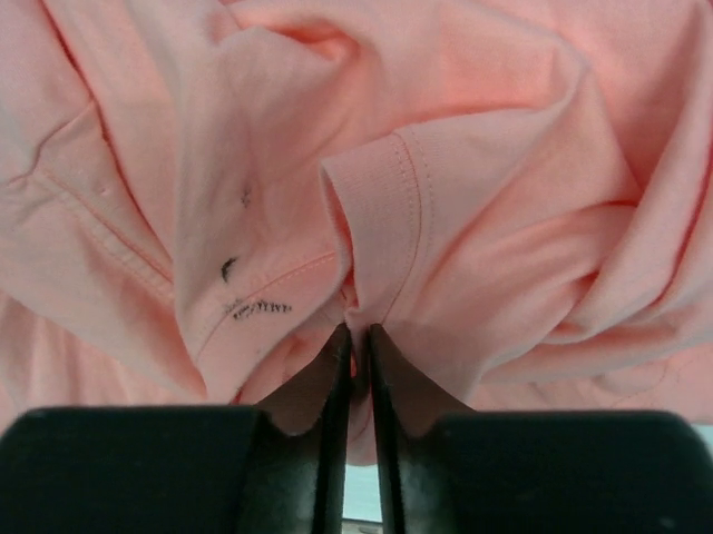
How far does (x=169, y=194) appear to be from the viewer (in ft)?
0.451

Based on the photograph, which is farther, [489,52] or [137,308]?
[137,308]

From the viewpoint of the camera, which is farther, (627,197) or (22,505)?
(627,197)

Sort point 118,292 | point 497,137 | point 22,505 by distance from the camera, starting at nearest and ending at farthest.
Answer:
1. point 22,505
2. point 497,137
3. point 118,292

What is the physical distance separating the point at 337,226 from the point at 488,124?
1.97 inches

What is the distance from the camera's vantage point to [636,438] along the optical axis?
33mm

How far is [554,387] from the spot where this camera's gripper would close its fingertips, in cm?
8.1

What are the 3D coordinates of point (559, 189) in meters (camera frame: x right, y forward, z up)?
(0.057, 0.127, 0.025)

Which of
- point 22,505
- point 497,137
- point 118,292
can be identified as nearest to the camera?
point 22,505

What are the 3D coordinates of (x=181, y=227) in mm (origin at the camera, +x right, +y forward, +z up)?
(-54, 128, 14)

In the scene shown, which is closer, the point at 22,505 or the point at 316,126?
the point at 22,505

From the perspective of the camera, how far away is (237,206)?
0.433 ft

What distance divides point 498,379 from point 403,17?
0.120 metres

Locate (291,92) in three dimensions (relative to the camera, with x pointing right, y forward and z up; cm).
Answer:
(-2.1, 12.3, 5.1)

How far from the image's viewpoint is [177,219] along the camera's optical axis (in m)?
0.128

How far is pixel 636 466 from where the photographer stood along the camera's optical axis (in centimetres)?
3.1

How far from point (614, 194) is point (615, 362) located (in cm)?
5.8

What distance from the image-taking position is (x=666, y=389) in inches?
6.77

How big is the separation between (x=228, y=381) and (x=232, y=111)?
8.3cm

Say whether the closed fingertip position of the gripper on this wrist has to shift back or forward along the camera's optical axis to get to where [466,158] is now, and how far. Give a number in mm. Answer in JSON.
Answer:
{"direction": "back", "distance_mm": 31}

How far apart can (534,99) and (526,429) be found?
0.112 metres

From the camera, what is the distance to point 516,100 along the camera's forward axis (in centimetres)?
12.2

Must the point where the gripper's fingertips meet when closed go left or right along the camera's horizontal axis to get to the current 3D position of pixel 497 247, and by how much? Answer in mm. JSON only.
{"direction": "right", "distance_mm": 41}

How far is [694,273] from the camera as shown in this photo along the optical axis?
4.87 inches

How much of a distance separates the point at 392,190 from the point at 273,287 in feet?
0.155

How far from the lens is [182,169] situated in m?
0.123

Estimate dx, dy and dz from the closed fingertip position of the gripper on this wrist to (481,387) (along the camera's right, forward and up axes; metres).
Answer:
(0.046, 0.018, -0.026)
